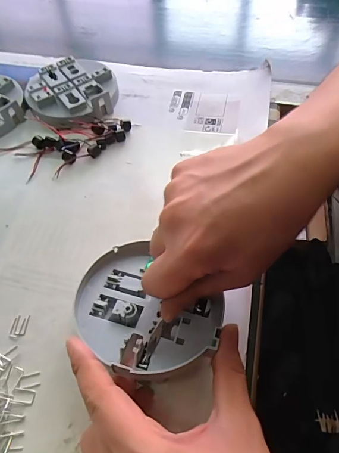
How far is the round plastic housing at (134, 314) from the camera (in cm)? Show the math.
Edge pixels: (93, 263), (215, 350)
True size ~ 10.5 cm
Size in pixels = sqrt((215 - 93)**2 + (350 - 263)**2) = 150 px
Focal length ~ 340 px
Depth = focal length * true size / size in pixels = 340 * 10.5 / 150 = 23.8 cm
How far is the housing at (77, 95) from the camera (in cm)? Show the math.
Edge pixels: (24, 91), (118, 91)
True size ~ 10.7 cm
Size in pixels = 118 - 24 = 94 px
Depth = focal length * true size / size in pixels = 340 * 10.7 / 94 = 38.7 cm
